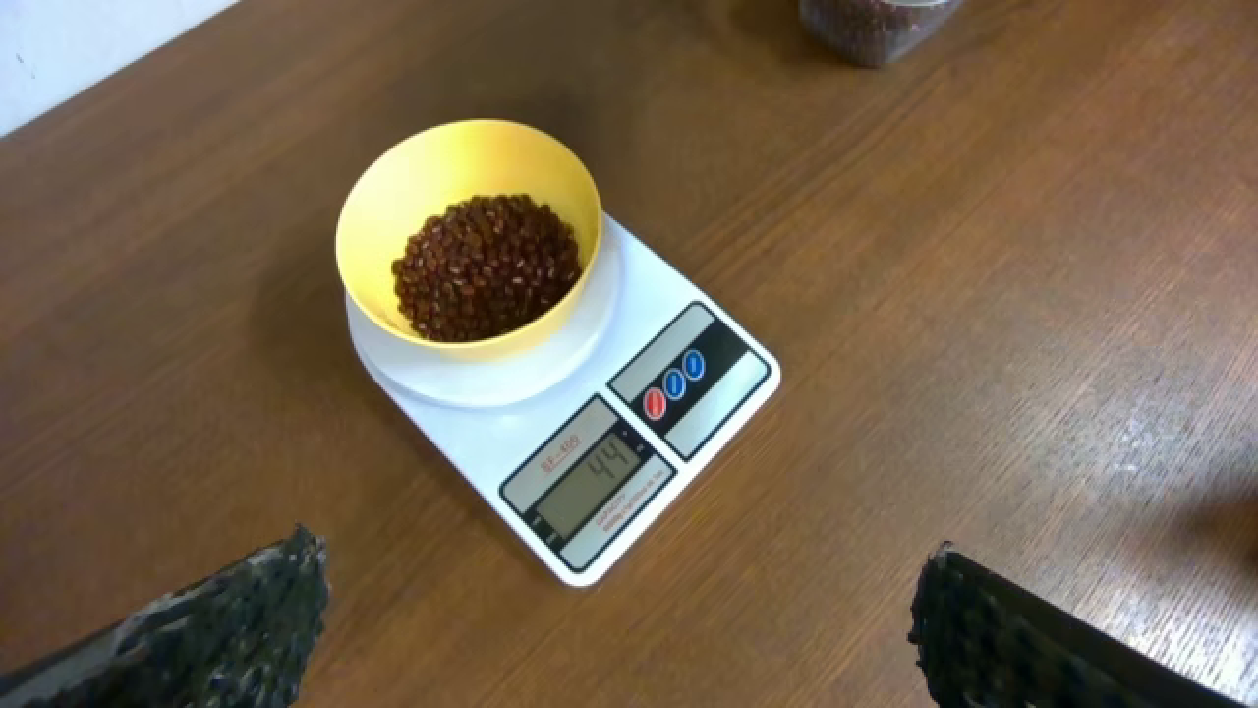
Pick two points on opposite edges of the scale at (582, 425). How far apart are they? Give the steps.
Real size ≈ 15.0 cm
Opposite edges: (451, 460), (655, 256)
Size in the image = √((655 - 451)² + (460 - 256)²) = 288 px
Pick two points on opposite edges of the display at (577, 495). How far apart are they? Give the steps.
Real size ≈ 5.2 cm
Opposite edges: (549, 525), (626, 445)
Size in the image = √((626 - 549)² + (525 - 445)²) = 111 px
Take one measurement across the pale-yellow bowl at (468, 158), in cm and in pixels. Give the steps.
Real size ≈ 11.6 cm
Opposite edges: (352, 189), (587, 280)
Size in the image = √((587 - 352)² + (280 - 189)²) = 252 px
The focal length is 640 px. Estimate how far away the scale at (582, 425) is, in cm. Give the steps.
Depth = focal length · real size / size in the image = 640 · 15.0 / 288 = 33.3 cm
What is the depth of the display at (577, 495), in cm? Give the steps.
Depth = focal length · real size / size in the image = 640 · 5.2 / 111 = 30.0 cm
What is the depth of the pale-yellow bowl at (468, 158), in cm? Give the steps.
Depth = focal length · real size / size in the image = 640 · 11.6 / 252 = 29.5 cm
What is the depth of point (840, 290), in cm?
36.5
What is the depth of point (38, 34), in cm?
40.7
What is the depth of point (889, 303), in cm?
36.1
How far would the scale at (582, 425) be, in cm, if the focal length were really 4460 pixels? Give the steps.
Depth = focal length · real size / size in the image = 4460 · 15.0 / 288 = 232.3 cm
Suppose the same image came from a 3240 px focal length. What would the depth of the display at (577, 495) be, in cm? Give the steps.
Depth = focal length · real size / size in the image = 3240 · 5.2 / 111 = 151.8 cm
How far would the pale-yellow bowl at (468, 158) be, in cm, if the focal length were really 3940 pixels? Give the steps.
Depth = focal length · real size / size in the image = 3940 · 11.6 / 252 = 181.4 cm
